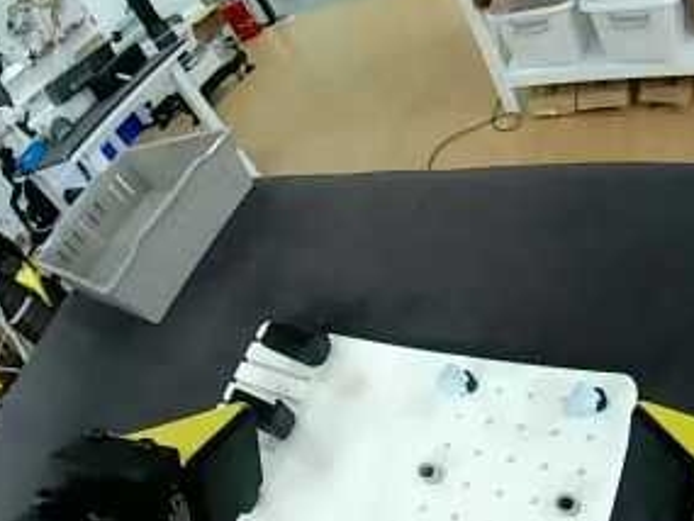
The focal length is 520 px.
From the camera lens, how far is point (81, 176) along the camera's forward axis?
3200 mm

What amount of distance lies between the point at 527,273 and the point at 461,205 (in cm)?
10.1

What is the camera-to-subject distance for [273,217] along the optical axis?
558 millimetres

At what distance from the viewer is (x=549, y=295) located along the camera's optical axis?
31.4 centimetres

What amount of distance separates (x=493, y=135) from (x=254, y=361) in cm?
153.3

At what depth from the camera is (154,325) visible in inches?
21.72

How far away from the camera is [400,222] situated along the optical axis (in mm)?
442

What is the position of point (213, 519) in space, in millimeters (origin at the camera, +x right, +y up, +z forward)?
(-28, -50, 89)

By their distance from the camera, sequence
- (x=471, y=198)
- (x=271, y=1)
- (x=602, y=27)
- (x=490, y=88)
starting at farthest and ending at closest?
(x=271, y=1) > (x=490, y=88) > (x=602, y=27) > (x=471, y=198)

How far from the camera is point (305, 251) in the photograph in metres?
0.49

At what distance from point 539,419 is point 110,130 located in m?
1.82

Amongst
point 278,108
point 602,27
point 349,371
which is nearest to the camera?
point 349,371

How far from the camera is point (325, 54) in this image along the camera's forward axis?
3.14 meters

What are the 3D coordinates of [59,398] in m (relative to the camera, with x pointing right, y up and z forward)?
(-0.381, -0.177, 0.578)

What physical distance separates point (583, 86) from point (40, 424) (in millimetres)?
1786

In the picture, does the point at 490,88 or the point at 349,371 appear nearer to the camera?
the point at 349,371

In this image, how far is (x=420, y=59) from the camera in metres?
2.41

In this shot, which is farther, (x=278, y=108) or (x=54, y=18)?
(x=54, y=18)

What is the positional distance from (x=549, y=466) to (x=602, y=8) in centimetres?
141.7

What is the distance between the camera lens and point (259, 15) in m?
4.34

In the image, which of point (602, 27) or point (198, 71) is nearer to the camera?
point (602, 27)

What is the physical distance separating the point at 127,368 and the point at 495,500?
1.404ft

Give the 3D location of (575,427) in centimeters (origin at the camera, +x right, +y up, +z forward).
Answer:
(11.8, -9.1, 24.5)
